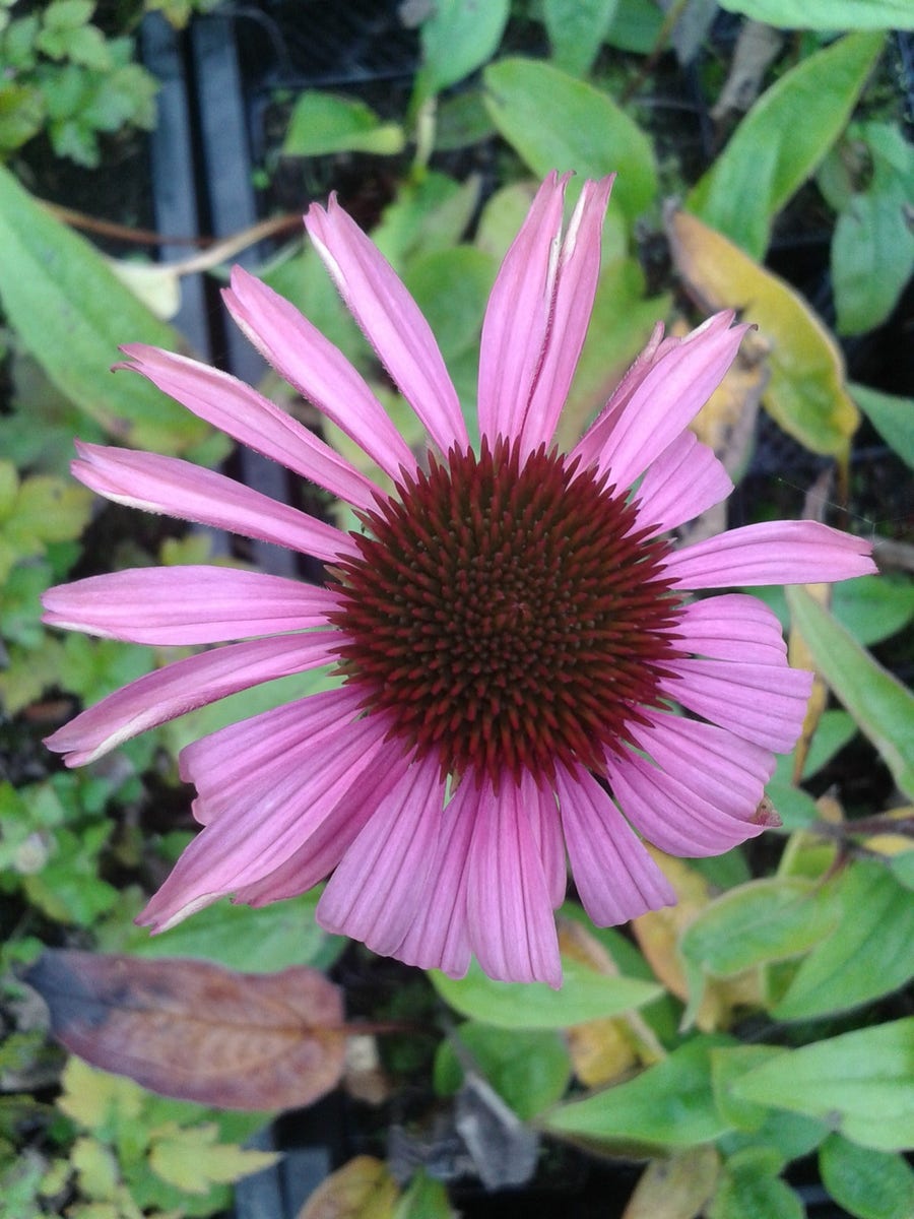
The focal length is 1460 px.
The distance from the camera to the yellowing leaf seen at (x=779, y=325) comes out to two hundred two millimetres.
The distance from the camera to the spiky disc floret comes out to one hundred fifty-three millimetres.
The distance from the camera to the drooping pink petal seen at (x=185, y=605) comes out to one hundred forty-six millimetres.
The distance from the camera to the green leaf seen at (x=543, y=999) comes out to one hundred eighty millimetres.
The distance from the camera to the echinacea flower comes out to one hundred fifty-four millimetres.
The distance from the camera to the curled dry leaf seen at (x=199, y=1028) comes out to one hundred eighty-seven millimetres.
